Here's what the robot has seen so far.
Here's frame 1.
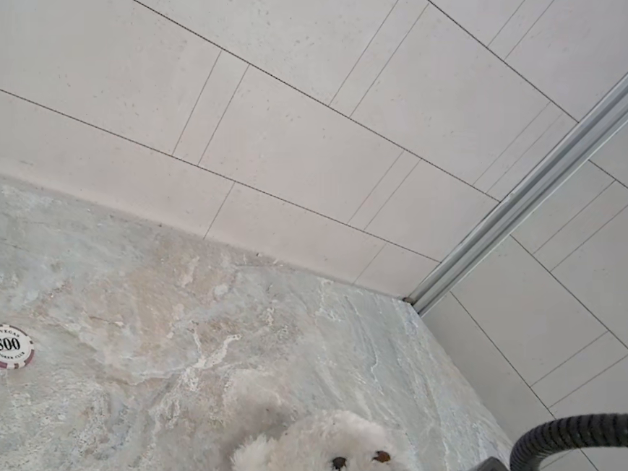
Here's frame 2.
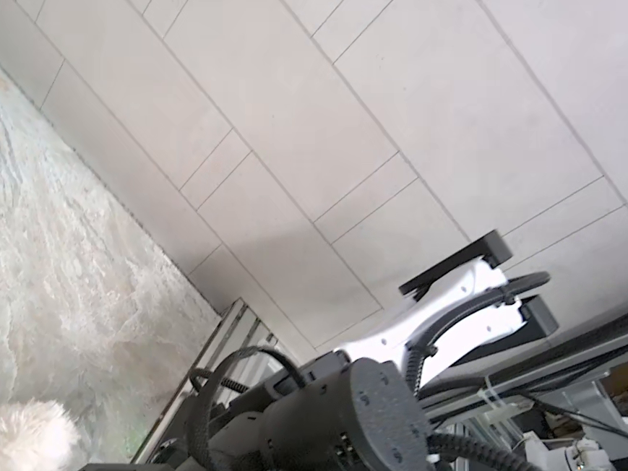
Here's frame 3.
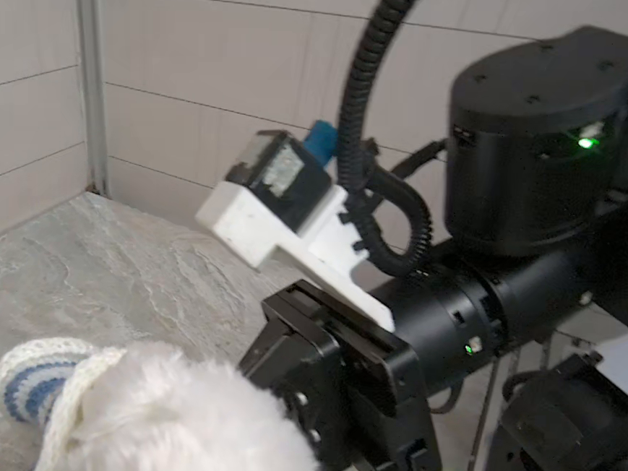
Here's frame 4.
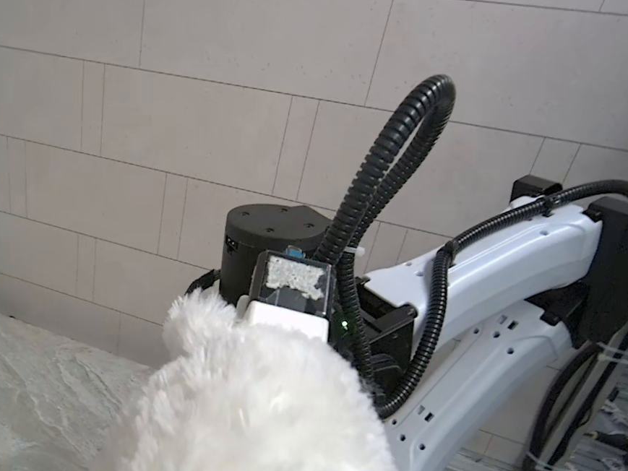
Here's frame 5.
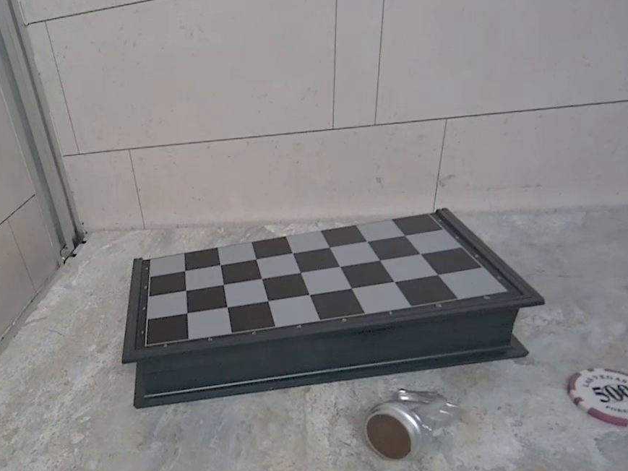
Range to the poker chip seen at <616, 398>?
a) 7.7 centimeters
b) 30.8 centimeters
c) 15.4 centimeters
b
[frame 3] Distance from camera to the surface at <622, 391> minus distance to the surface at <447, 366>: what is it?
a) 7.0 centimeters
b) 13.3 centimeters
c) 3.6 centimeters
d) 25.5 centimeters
b
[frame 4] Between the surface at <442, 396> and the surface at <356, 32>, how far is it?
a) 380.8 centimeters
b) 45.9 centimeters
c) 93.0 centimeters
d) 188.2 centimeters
b
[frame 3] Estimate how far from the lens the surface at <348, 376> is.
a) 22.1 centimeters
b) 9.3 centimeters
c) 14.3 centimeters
a
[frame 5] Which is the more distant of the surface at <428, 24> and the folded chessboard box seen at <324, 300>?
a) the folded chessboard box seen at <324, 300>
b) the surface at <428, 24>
b
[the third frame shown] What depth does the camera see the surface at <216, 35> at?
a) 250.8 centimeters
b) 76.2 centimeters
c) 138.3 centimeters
b
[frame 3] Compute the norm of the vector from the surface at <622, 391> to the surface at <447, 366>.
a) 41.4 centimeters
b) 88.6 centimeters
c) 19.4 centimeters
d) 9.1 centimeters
c
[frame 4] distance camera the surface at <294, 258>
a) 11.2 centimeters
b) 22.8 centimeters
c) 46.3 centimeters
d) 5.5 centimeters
b
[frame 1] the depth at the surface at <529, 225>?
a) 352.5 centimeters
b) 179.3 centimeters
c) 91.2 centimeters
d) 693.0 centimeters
c
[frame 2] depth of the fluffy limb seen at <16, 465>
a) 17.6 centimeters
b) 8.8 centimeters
a
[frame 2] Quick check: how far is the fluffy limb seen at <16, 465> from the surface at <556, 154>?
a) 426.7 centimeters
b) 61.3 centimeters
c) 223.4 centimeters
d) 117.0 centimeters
b
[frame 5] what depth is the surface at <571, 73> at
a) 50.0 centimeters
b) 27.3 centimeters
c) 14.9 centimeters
a
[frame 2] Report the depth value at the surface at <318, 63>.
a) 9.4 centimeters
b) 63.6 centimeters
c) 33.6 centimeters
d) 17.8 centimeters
b
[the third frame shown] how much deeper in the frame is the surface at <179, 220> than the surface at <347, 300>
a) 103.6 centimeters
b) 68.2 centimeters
b
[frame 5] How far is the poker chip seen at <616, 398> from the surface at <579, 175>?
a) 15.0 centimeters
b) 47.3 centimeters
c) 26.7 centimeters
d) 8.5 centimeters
c
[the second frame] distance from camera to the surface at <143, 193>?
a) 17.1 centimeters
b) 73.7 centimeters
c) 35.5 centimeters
b
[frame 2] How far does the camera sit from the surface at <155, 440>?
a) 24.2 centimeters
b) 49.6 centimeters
b
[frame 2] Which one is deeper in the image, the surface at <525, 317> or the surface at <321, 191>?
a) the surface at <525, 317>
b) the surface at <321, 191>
b
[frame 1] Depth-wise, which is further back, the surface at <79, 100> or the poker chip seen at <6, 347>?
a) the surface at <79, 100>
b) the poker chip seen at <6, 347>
a
